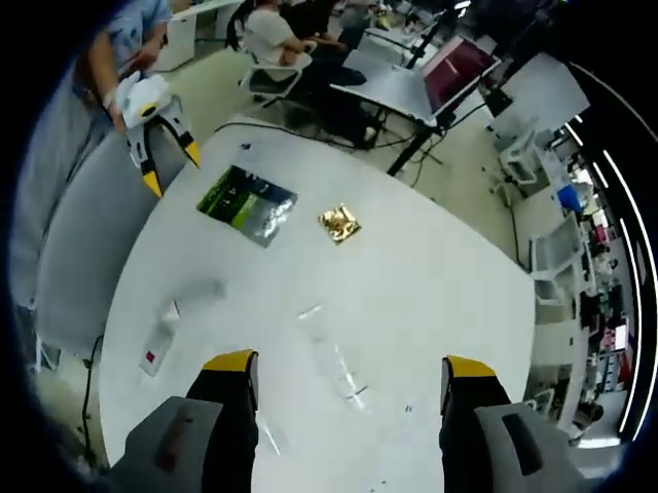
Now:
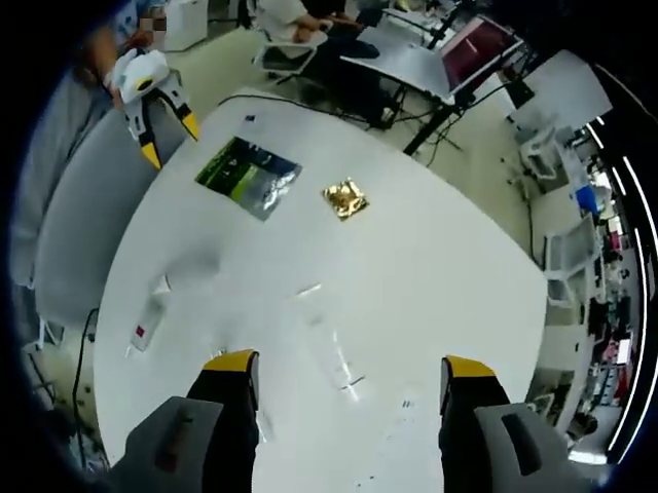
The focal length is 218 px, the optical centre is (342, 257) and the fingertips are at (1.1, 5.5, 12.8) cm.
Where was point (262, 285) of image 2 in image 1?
[267, 307]
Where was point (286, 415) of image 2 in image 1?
[294, 425]
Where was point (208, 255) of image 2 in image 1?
[213, 281]
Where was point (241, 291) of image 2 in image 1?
[247, 314]
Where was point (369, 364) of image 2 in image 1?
[372, 373]
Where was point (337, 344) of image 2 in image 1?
[339, 355]
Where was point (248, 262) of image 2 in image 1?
[252, 287]
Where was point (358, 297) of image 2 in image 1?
[356, 313]
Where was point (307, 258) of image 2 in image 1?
[308, 280]
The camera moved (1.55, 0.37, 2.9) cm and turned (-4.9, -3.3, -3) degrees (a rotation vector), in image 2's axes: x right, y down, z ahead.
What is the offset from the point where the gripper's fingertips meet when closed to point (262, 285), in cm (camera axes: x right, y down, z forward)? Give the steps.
Match in image 1: (267, 307)
Lens distortion: small
Corrected for the turn = (267, 307) rotated by (4.9, 3.3, 3) degrees = (280, 283)
Shift in x = 280 - 262 = 18 px
Pixels from centre = 280 - 342 = -62 px
Depth = (focal length × move right - pixels from centre × move ahead) / shift = (218 × 1.55 - (-62) × 2.9) / 18 = (337.9 - (-179.8)) / 18 = 517.7 / 18 = 28.8 cm
Right of the camera ≈ -11.1 cm
Down from the camera ≈ 3.9 cm
From the fingertips = (right, down, depth) - fingertips = (-11.1, 3.9, 28.8) - (1.1, 5.5, 12.8) = (-12.2, -1.6, 16.0) cm
If I closed now, would that point be between the fingertips? no
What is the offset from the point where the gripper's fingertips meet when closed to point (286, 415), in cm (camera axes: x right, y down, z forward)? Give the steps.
Match in image 1: (294, 425)
Lens distortion: too large to triangulate
Estimated depth ≈ 26.5 cm
Right of the camera ≈ -8.7 cm
Down from the camera ≈ 24.7 cm
From the fingertips = (right, down, depth) - fingertips = (-8.7, 24.7, 26.5) - (1.1, 5.5, 12.8) = (-9.8, 19.2, 13.7) cm
If I closed now, would that point be between the fingertips? no
